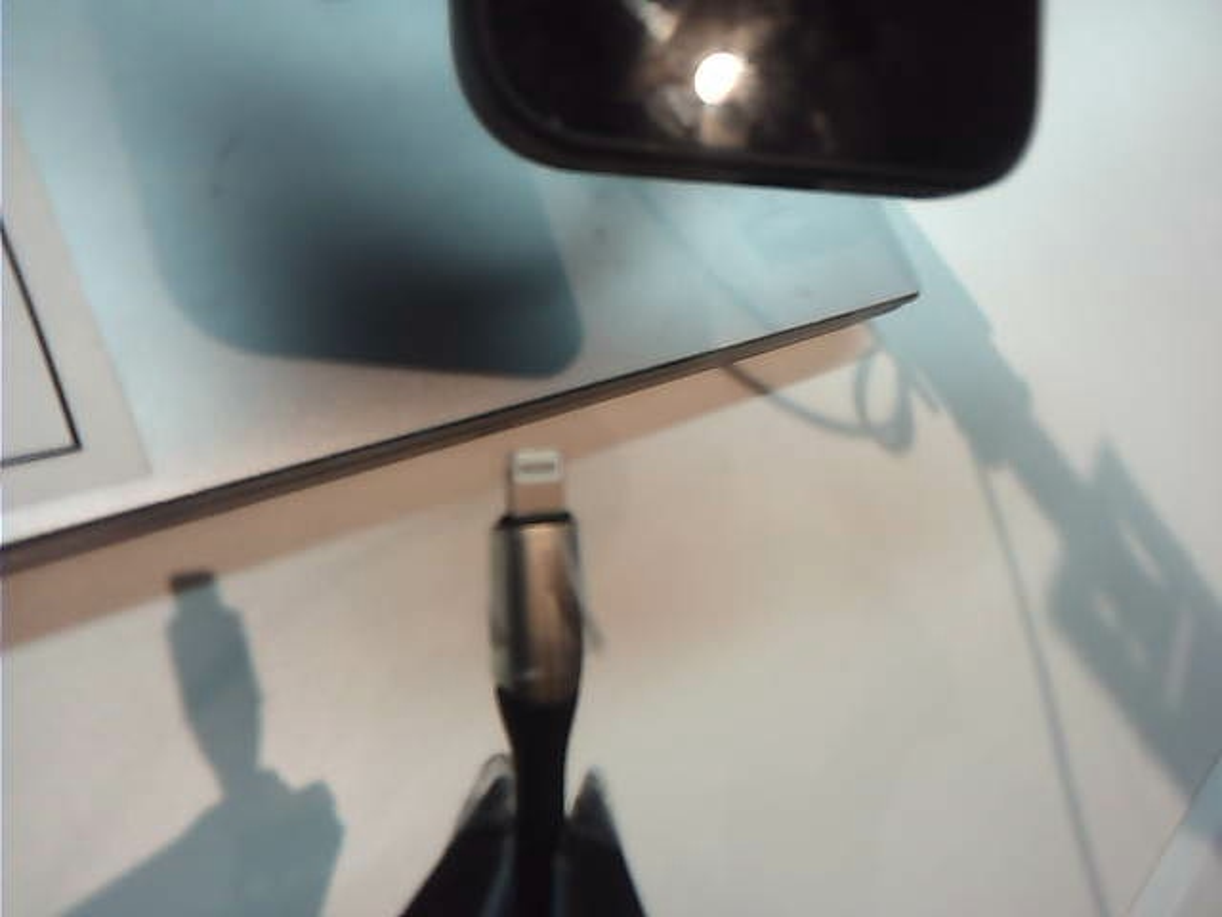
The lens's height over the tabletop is 0.157 m.
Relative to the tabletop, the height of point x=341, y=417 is 0.019 m.
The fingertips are 0.067 m off the tabletop.
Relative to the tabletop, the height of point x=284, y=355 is 0.019 m.
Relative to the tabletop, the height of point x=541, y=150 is 0.087 m.
